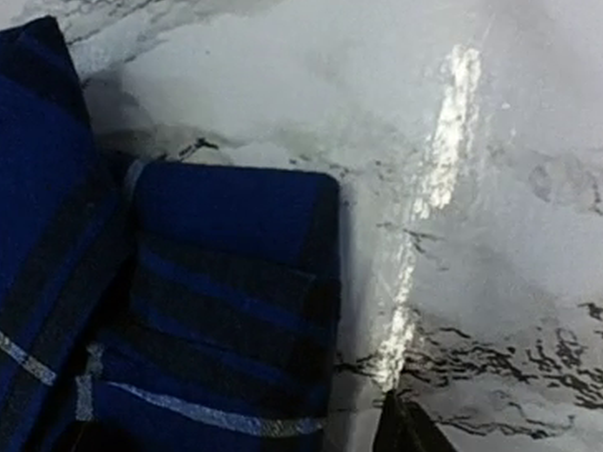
| the spot at (217, 27) distance from viewpoint | 128 mm. |
| true distance the spot at (217, 27) to the spot at (355, 326) | 75 mm. |
| the spot at (464, 264) range from camera | 111 mm. |
| the spot at (448, 406) depth (from camera) | 110 mm. |
